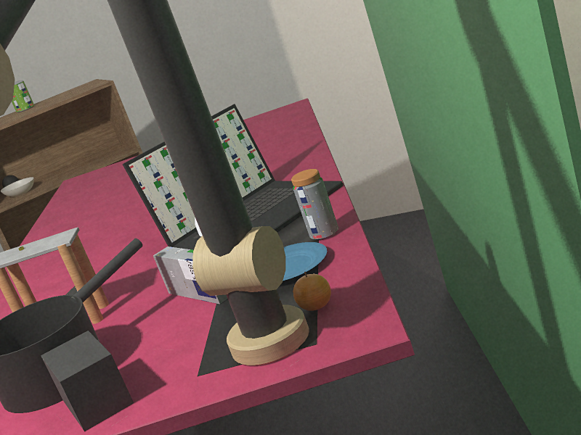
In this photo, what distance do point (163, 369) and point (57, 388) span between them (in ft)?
0.600

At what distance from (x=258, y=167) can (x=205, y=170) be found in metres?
0.882

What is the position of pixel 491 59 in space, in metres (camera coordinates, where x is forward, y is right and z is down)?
(1.375, 0.335, -0.264)

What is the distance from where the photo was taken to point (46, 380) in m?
1.371

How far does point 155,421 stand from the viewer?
4.047 ft

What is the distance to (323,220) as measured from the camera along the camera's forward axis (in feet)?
5.406

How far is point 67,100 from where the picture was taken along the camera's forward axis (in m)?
3.110

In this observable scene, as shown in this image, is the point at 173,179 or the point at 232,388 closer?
the point at 232,388

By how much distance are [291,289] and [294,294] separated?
0.118 metres

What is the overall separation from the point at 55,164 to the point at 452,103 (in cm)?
204.1

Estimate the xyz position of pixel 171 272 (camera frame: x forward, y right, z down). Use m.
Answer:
(1.620, -0.234, 0.109)

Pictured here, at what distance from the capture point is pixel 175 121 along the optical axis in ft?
3.825

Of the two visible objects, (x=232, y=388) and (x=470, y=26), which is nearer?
(x=232, y=388)

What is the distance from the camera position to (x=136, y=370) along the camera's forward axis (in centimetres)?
140.3

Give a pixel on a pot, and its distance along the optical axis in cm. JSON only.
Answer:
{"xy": [36, 323], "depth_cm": 154.0}

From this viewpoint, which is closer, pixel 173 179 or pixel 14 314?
pixel 14 314

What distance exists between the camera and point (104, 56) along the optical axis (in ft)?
13.596

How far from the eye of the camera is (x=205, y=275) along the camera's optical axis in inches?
49.68
